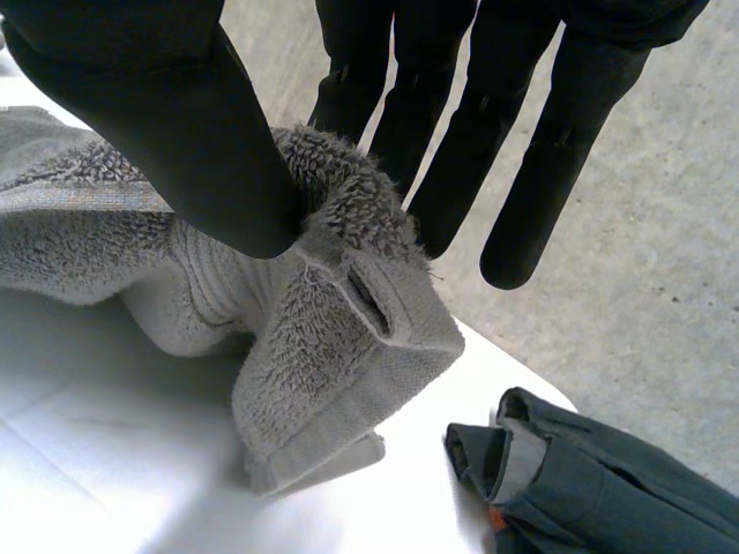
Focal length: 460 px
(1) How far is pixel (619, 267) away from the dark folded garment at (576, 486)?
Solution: 41.3 centimeters
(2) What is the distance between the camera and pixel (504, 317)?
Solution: 70.5 centimeters
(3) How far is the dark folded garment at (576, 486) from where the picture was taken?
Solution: 31.5 centimeters
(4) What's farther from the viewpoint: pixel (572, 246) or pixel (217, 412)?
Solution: pixel (572, 246)
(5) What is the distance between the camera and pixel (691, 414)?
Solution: 65.6 centimeters
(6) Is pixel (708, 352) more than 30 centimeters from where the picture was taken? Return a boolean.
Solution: true
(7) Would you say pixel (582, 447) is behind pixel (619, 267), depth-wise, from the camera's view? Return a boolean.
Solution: false
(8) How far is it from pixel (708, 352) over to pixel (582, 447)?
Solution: 41.3 centimeters
